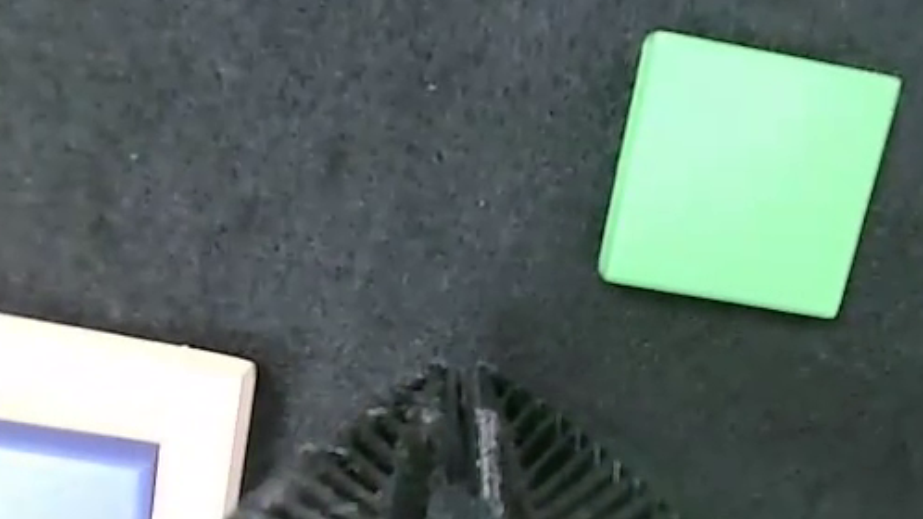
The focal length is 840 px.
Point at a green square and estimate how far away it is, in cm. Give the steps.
Pixel: (753, 177)
Endpoints: (724, 302), (773, 52)
Span in pixels = √((773 − 724)² + (302 − 52)²) = 255 px
Real span ≈ 3.6 cm
Depth = focal length × real span ÷ span in pixels = 840 × 3.6 ÷ 255 = 11.9 cm
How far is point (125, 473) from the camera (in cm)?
12.3
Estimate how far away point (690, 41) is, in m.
0.116
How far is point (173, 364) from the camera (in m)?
0.126
